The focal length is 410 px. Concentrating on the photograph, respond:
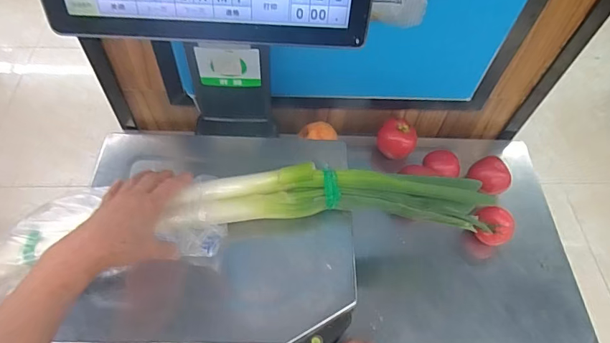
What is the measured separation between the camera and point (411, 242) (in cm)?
68.9

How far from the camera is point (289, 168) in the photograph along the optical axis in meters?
0.53

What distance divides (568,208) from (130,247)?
5.499 ft

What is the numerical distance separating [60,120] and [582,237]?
7.028 feet

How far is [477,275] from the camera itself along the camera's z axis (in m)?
0.68

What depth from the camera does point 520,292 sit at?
661 mm

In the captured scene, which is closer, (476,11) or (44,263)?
(44,263)

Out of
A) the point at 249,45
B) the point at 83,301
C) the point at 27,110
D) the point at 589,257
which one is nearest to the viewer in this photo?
the point at 83,301

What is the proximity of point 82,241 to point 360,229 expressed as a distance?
1.385 ft

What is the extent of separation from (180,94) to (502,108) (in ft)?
1.97

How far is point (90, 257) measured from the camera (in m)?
0.37

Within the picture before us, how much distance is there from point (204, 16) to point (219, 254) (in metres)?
0.29

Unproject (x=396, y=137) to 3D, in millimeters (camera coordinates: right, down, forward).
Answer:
(165, -61, 744)

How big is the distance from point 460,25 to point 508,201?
32.5 centimetres

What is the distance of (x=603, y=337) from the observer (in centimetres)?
141.5

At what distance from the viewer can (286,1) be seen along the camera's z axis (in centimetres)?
44.3

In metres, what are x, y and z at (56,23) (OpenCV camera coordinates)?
(-0.274, -0.163, 0.455)

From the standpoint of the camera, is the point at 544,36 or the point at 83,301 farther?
the point at 544,36

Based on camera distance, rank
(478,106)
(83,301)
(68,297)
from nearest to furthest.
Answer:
(68,297)
(83,301)
(478,106)

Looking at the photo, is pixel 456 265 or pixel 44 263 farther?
pixel 456 265

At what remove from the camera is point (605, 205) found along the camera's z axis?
172.3 centimetres

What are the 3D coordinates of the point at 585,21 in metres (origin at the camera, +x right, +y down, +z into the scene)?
(0.418, -0.224, 0.616)

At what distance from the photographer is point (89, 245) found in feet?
1.25
